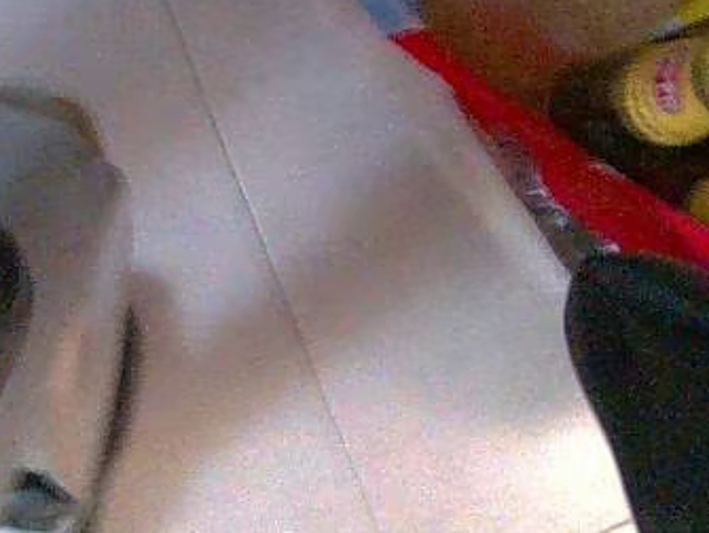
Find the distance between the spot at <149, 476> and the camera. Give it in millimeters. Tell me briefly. Measured from the camera, the spot at <149, 476> is 580 millimeters away.
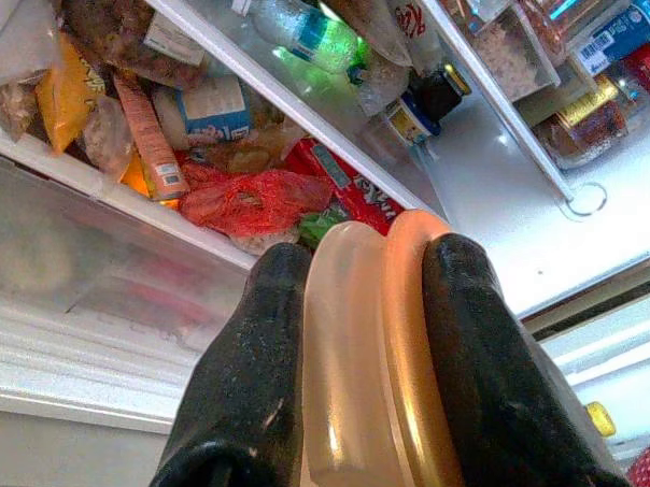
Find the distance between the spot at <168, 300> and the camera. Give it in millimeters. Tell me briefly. Measured from the camera, the spot at <168, 300> is 647 millimeters away.
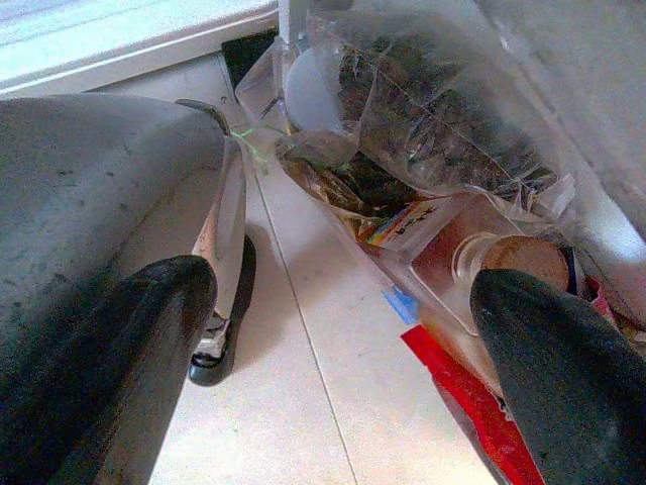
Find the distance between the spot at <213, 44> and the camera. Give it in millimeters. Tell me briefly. Measured from the camera, the spot at <213, 44> is 513 millimeters away.
